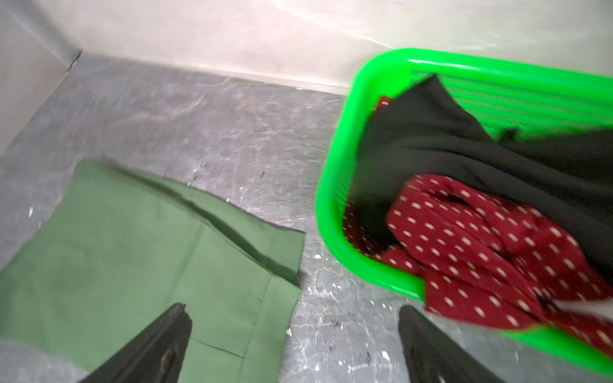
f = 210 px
- jaw tip to the green basket near x=548, y=101 distance: 14.0 inches
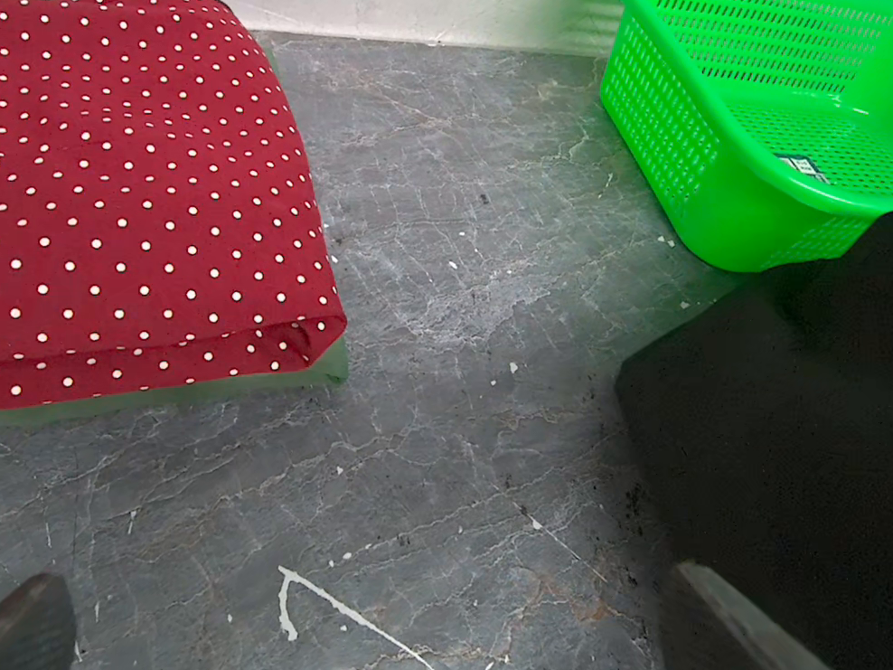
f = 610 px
- jaw tip to the red polka-dot skirt near x=65, y=239 distance: 7.7 inches
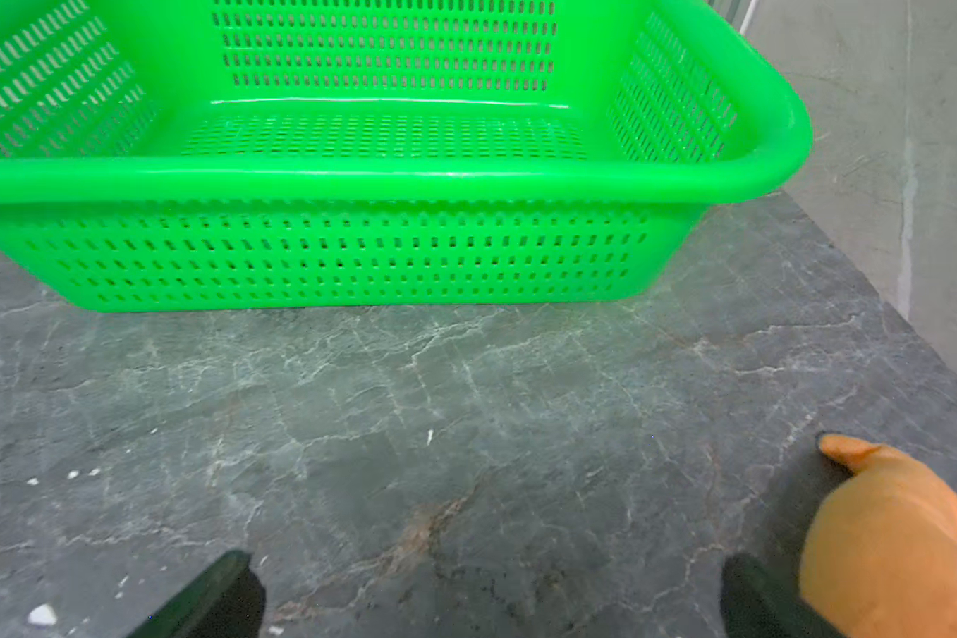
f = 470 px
- jaw tip to the green basket near x=211, y=122 distance: 13.5 inches
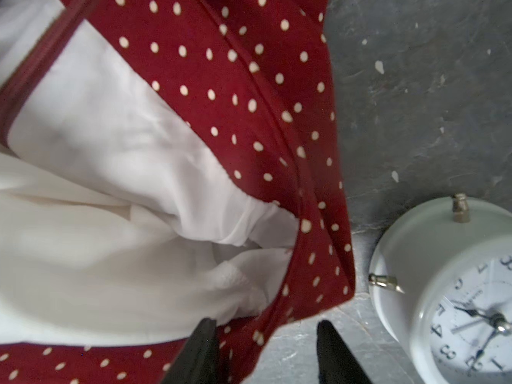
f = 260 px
- jaw tip to the alarm clock near x=497, y=304 distance: 4.0 inches
